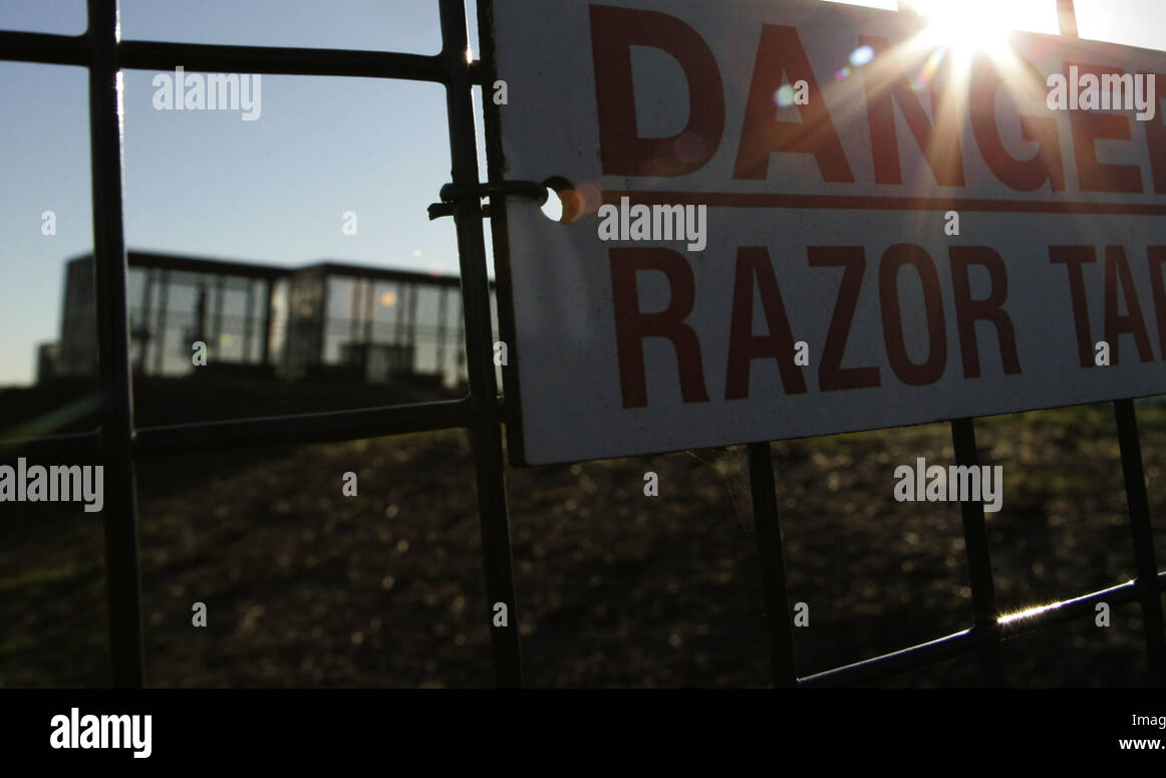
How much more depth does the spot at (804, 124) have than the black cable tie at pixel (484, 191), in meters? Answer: 0.034 m
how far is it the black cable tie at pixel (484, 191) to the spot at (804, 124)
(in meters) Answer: 0.080 m
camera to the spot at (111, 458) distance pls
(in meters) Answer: 0.207 m
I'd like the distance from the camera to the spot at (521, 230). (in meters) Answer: 0.225 m
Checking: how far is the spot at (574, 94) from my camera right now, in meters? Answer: 0.235 m
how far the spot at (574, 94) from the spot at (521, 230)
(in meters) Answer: 0.032 m
